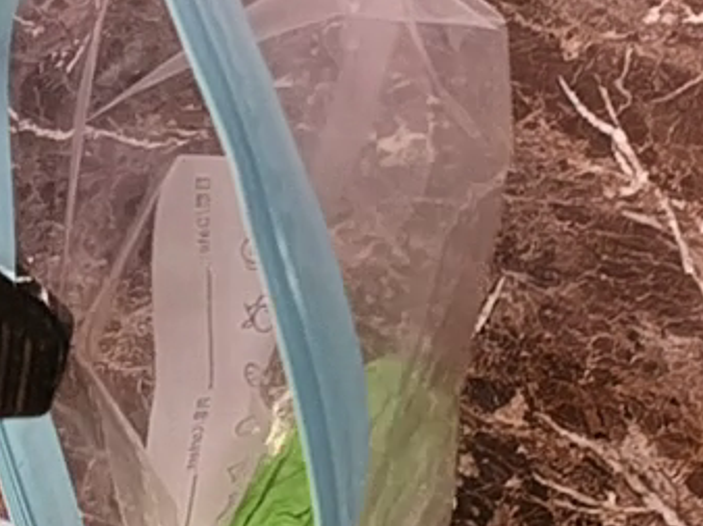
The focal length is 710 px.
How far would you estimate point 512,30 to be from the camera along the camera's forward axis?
386mm

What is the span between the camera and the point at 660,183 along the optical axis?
317mm

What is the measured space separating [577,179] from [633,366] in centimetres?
9.7

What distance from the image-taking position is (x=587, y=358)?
286 mm

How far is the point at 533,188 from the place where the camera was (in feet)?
1.089

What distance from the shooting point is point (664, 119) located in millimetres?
334

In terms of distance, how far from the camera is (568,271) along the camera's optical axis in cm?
30.7

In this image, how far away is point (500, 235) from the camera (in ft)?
1.062

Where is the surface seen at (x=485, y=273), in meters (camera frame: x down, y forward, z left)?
(0.005, 0.316, -0.060)

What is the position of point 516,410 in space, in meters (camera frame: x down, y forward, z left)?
(0.060, 0.282, -0.068)

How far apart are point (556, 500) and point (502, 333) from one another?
75mm

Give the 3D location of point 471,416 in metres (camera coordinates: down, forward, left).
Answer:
(0.063, 0.286, -0.049)

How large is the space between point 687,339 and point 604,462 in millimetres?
64

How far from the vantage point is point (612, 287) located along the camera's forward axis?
11.73 inches

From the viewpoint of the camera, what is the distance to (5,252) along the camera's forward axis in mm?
95

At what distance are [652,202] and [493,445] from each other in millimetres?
136
